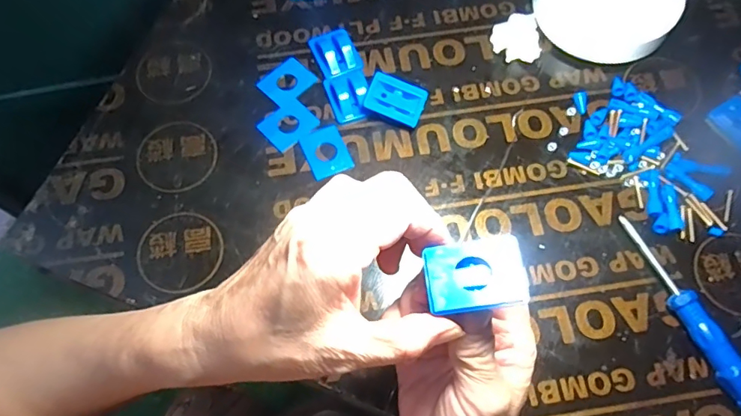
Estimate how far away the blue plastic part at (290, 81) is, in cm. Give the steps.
Endpoints: (268, 98), (304, 66)
Actual size ~ 4.1 cm
Apparent size = sqrt((304 - 268)**2 + (98 - 66)**2) = 48 px
Focal length ~ 480 px
Depth = focal length * actual size / apparent size = 480 * 4.1 / 48 = 41.0 cm
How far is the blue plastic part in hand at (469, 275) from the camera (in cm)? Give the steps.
Endpoints: (424, 284), (524, 267)
Actual size ~ 4.8 cm
Apparent size = sqrt((524 - 424)**2 + (284 - 267)**2) = 101 px
Depth = focal length * actual size / apparent size = 480 * 4.8 / 101 = 22.8 cm
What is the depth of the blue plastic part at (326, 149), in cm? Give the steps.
Endpoints: (316, 128), (335, 175)
Actual size ~ 4.0 cm
Apparent size = sqrt((335 - 316)**2 + (175 - 128)**2) = 51 px
Depth = focal length * actual size / apparent size = 480 * 4.0 / 51 = 37.6 cm
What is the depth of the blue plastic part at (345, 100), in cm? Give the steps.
Endpoints: (342, 73), (357, 121)
Actual size ~ 4.1 cm
Apparent size = sqrt((357 - 342)**2 + (121 - 73)**2) = 50 px
Depth = focal length * actual size / apparent size = 480 * 4.1 / 50 = 39.4 cm
